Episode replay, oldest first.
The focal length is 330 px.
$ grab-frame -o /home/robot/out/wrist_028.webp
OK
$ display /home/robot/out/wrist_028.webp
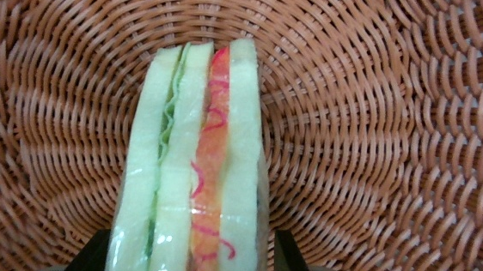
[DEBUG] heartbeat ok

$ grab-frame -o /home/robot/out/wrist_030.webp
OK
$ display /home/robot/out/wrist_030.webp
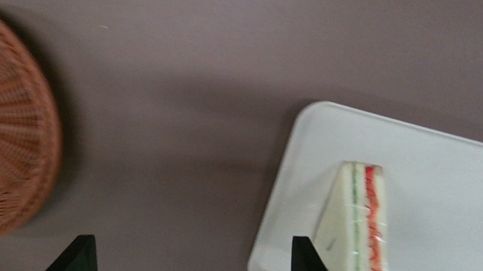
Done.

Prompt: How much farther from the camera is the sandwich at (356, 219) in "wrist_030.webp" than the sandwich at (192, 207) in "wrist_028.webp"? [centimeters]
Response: 25.9

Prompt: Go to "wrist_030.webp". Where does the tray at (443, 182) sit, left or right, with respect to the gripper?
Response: right

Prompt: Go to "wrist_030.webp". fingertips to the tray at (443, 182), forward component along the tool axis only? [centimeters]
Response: 24.6

